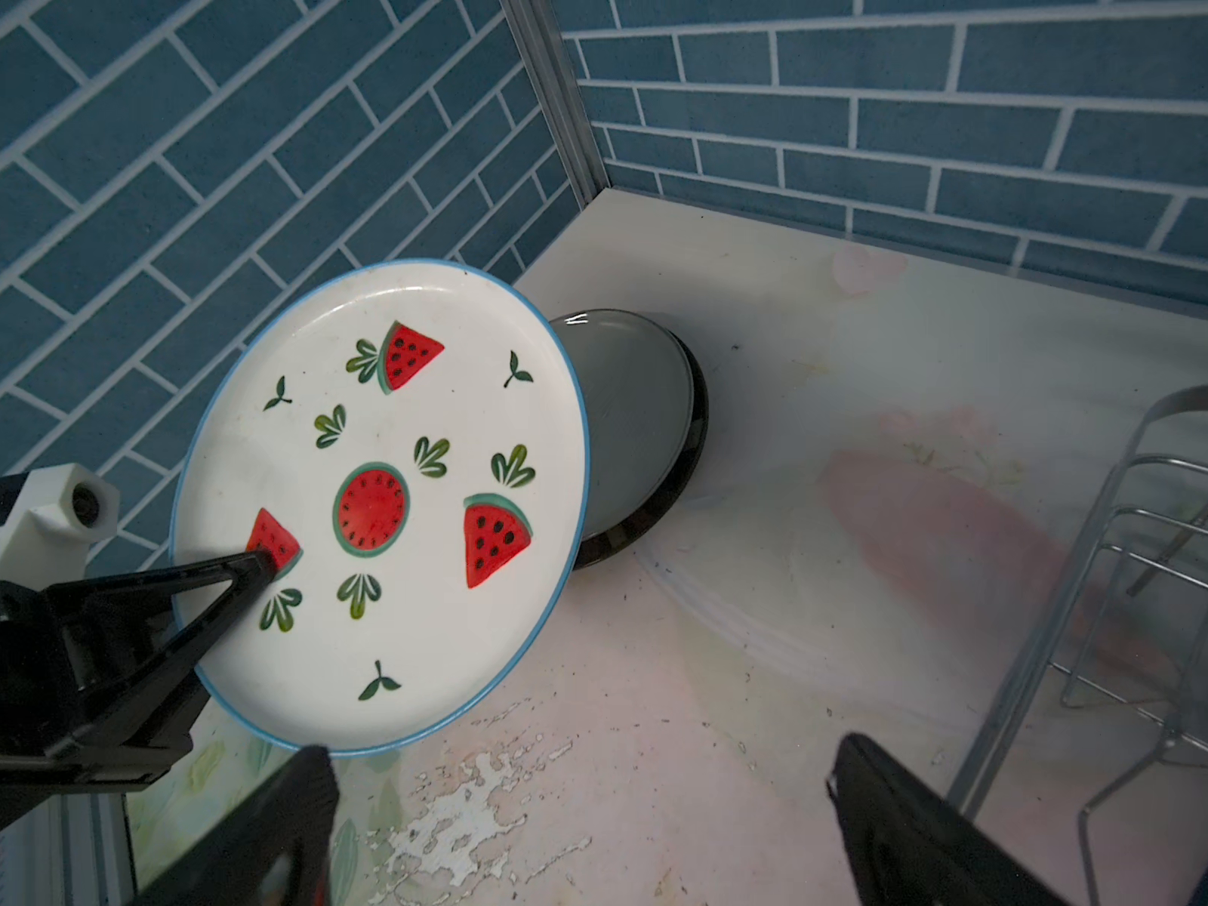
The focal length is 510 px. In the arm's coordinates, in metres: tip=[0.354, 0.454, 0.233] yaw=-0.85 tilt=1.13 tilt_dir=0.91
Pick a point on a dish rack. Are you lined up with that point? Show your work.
Dish rack: pixel (1175, 564)
Spot straight below the gripper: (730, 828)
Gap right in the picture ≈ 0.230 m
Gap up in the picture ≈ 0.094 m
Picture right, in the arm's axes = (cos(yaw), sin(yaw)) = (cos(-0.85), sin(-0.85)) = (0.660, -0.751)
Picture up, in the arm's axes = (-sin(yaw), cos(yaw)) = (0.751, 0.660)
Move = gap right × picture right + gap up × picture up = 0.230 × (0.660, -0.751) + 0.094 × (0.751, 0.660) = (0.222, -0.111) m
New position = tip + move = (0.354, 0.454) + (0.222, -0.111) = (0.576, 0.343) m
Length of the move = √(0.222² + (-0.111)²) = 0.248 m
Lined up (within 0.02 m)? 0.248 ≥ 0.02, so no
